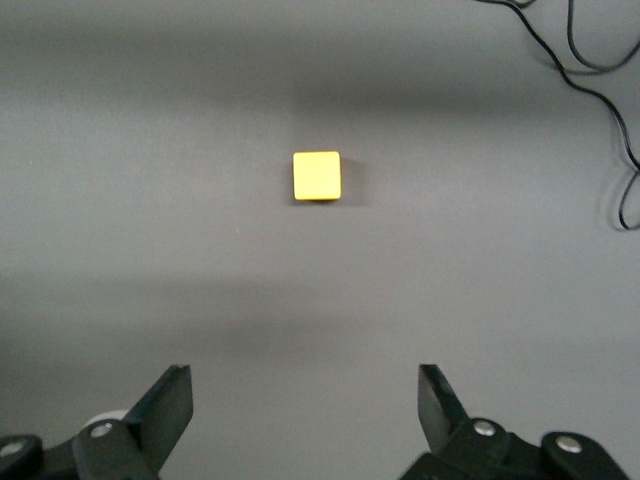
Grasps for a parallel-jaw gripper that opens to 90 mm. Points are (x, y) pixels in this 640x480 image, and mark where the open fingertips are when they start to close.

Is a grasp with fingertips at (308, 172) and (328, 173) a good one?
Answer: No

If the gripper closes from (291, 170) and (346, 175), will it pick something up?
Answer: Yes

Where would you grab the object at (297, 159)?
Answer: [[288, 178], [349, 176]]

